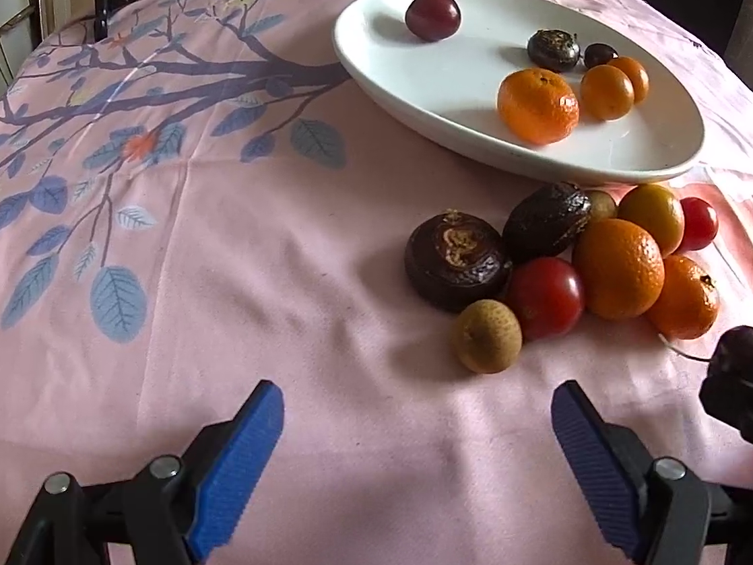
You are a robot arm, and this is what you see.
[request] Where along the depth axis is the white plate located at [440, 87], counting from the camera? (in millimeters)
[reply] about 238 mm
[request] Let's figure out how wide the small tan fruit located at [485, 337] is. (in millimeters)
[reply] about 24 mm
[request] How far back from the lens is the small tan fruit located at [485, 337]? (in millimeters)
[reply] about 134 mm
